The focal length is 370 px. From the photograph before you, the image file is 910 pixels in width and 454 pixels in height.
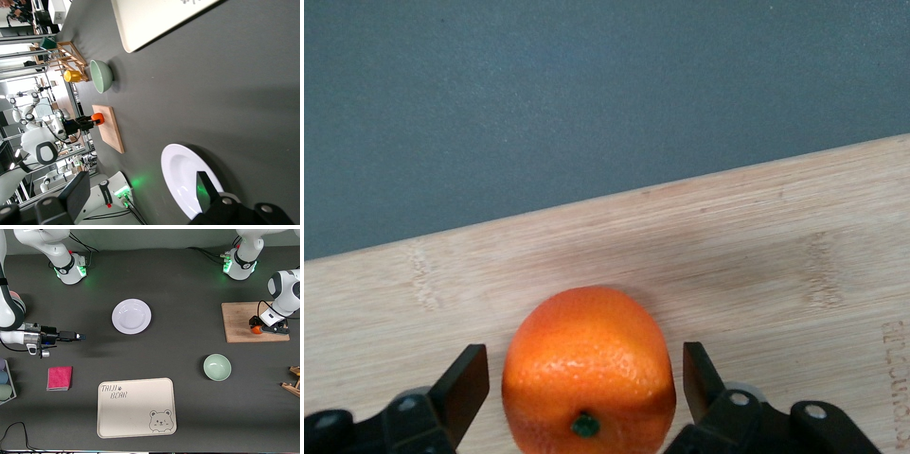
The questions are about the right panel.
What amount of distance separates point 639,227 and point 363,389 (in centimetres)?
15.9

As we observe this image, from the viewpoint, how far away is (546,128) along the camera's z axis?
0.579 ft

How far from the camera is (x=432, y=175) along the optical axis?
0.180 metres

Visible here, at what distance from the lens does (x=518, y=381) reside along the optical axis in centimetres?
12.7

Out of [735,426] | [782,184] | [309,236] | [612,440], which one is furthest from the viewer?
[309,236]

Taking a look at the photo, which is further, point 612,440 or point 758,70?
point 758,70

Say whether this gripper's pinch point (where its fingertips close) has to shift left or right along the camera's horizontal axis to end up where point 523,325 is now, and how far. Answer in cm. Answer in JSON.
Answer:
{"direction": "left", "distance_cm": 2.4}

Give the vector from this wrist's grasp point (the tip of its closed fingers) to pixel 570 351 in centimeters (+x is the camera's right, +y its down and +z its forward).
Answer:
(-0.3, -2.1, -4.0)

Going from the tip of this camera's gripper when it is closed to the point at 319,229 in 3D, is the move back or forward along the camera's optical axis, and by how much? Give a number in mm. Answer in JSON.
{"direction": "forward", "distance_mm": 20}

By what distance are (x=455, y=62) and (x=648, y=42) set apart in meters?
0.091

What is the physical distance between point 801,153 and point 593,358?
0.452ft

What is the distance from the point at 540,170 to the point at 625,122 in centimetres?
4.7

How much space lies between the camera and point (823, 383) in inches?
6.99

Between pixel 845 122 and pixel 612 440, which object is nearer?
pixel 612 440

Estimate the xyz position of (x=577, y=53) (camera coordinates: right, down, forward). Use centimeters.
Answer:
(-1.5, -8.4, 17.2)

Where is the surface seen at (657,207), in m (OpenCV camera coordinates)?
(0.022, -0.011, 0.167)

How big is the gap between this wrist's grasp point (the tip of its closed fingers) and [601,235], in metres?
0.060

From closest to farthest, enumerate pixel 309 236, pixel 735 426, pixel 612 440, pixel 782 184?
pixel 735 426 < pixel 612 440 < pixel 782 184 < pixel 309 236

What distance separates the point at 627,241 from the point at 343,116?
0.492 ft

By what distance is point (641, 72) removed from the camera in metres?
0.173

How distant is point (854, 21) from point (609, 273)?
163mm

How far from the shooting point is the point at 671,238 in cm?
16.8

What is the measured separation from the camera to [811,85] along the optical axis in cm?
17.3

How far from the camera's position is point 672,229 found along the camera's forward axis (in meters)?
0.168

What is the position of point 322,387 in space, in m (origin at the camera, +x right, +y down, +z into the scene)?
(-0.143, 0.078, 0.181)

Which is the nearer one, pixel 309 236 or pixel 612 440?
pixel 612 440

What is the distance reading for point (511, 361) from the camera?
133 millimetres
